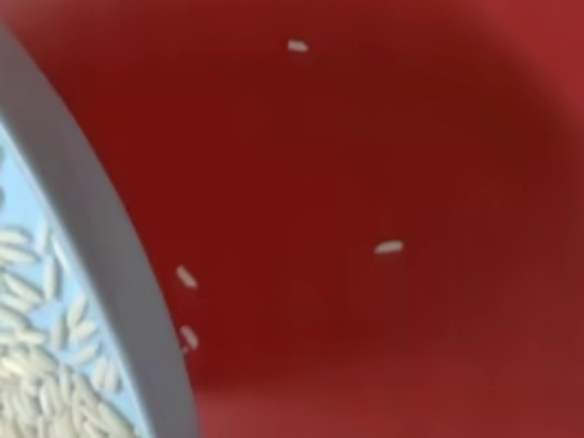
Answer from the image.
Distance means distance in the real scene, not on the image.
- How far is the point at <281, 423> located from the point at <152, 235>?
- 6.2 centimeters
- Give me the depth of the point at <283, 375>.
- 18.8 centimeters
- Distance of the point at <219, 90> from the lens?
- 17.4 centimeters
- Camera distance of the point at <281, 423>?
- 19.2 centimeters
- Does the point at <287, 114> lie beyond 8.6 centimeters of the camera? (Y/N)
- Y
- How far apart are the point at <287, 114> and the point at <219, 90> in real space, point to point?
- 1.8 centimeters
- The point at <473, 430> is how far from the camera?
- 18.2 centimeters
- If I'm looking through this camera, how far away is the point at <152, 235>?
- 18.7 centimeters
